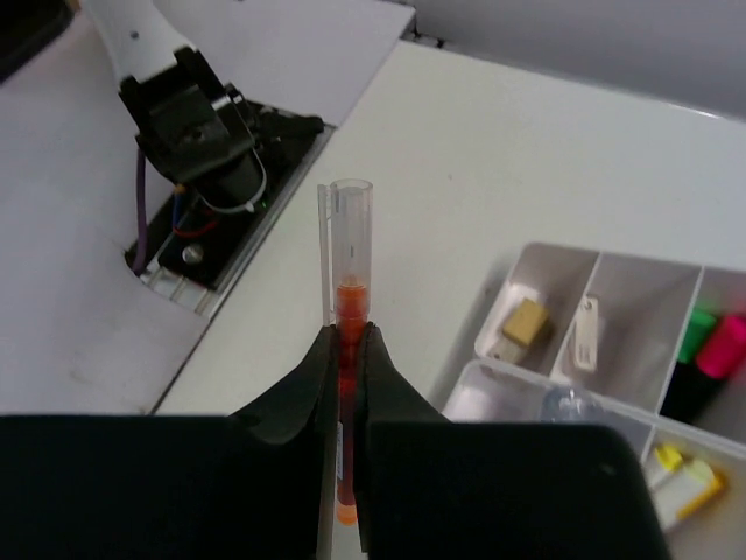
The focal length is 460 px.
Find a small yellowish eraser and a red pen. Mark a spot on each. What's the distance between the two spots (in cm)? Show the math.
Small yellowish eraser: pixel (529, 317), depth ~ 34.4 cm
Red pen: pixel (345, 198), depth ~ 12.7 cm
Difference in the image plane ~ 13.4 cm
Depth difference = 34.4 - 12.7 = 21.7 cm
Distance = sqrt(difference in the image plane**2 + depth difference**2) = sqrt(13.4**2 + 21.7**2) = 25.5 cm
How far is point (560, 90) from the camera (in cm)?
46.1
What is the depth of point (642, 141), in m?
0.425
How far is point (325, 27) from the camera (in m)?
0.541
